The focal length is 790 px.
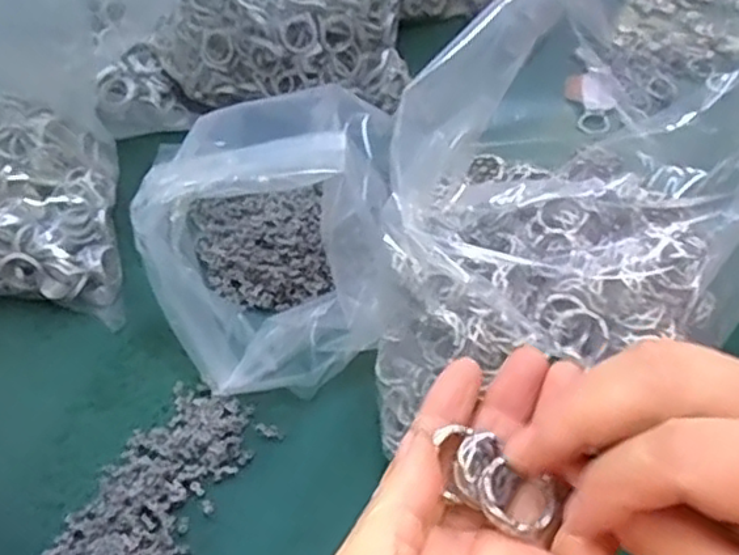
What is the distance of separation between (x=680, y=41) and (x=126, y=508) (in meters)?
0.53

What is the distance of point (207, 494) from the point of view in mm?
377

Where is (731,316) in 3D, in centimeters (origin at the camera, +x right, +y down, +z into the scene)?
(15.7, 1.7, 34.1)

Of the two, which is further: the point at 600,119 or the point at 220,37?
the point at 600,119

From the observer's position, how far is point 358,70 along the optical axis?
51.3cm

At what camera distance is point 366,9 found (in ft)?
1.63

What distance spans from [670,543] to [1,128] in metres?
0.42

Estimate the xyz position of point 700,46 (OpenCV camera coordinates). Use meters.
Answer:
(0.261, -0.182, 0.622)

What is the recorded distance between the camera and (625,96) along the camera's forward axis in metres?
0.58

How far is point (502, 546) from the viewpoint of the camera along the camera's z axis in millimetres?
237

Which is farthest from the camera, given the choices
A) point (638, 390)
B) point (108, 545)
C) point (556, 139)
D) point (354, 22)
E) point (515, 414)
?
point (556, 139)

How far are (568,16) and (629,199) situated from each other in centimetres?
31.2

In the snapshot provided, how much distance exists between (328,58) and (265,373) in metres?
0.21

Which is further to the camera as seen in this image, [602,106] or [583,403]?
[602,106]

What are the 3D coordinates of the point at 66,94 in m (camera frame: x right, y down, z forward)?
(-0.206, -0.124, 0.536)

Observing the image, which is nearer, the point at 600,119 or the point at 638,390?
the point at 638,390

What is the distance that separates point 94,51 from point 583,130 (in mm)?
346

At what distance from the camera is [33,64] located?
0.54 metres

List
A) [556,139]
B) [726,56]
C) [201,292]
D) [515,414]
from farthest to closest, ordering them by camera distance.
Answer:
[726,56], [556,139], [201,292], [515,414]

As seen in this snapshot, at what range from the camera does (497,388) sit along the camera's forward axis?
0.876ft

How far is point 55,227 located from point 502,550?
0.31 m

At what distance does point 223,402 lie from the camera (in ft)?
1.33

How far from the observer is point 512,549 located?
0.24 meters
